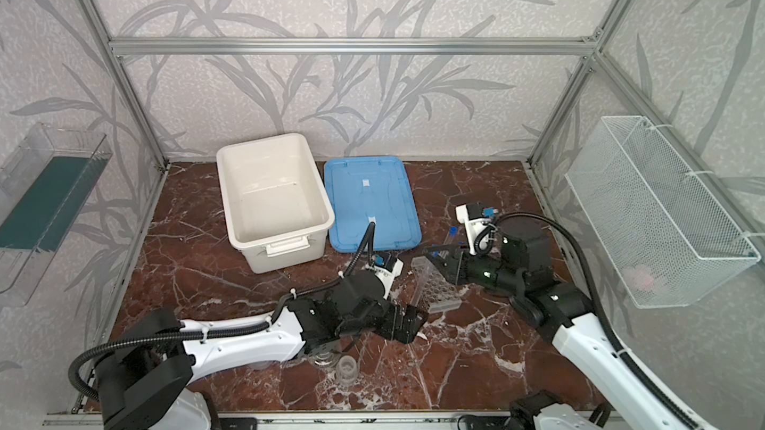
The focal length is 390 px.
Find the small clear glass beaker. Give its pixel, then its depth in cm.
(347, 375), 82.4 cm
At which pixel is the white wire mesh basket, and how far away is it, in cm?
(667, 234), 64.5 cm
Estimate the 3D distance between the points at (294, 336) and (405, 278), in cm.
48.3
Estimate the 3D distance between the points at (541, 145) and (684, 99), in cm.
45.5
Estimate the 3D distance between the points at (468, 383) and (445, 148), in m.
0.70
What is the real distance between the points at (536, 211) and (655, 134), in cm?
39.1
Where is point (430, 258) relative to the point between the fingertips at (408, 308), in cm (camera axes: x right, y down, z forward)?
3.7, -10.4, -2.8
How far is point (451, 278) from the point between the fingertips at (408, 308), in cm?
14.4
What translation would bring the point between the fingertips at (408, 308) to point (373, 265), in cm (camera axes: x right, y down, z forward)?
-7.8, -10.0, -7.9
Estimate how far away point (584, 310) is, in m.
0.54
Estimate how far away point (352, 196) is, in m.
1.14
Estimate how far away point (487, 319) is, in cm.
91.4
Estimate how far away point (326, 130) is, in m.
1.20
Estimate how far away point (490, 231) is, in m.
0.68
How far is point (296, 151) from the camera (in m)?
1.08
